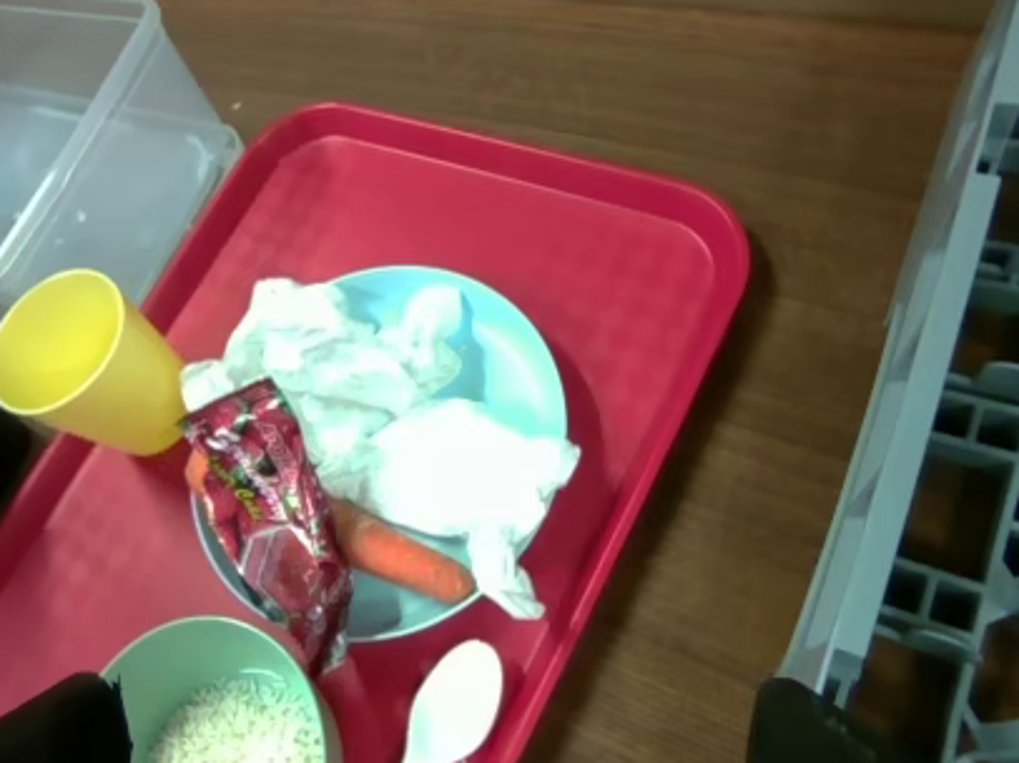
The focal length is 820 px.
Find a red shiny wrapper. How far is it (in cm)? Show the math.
Position in the image: (264, 495)
Edges: (224, 398), (329, 667)
Span in pixels = sqrt((329 - 224)**2 + (667 - 398)**2) = 289 px
Actual span ~ 12.3 cm
Depth = focal length * actual span / span in pixels = 820 * 12.3 / 289 = 34.9 cm
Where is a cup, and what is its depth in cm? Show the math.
Position in the image: (106, 377)
Edges: (70, 434), (118, 288)
Span in pixels = sqrt((118 - 70)**2 + (434 - 288)**2) = 154 px
Actual span ~ 7.2 cm
Depth = focal length * actual span / span in pixels = 820 * 7.2 / 154 = 38.3 cm
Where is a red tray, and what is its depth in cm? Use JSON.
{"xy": [365, 189], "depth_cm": 46.7}
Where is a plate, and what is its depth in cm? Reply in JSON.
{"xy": [508, 380], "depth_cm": 38.2}
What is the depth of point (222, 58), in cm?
55.7
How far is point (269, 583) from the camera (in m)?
0.35
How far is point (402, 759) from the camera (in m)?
0.34
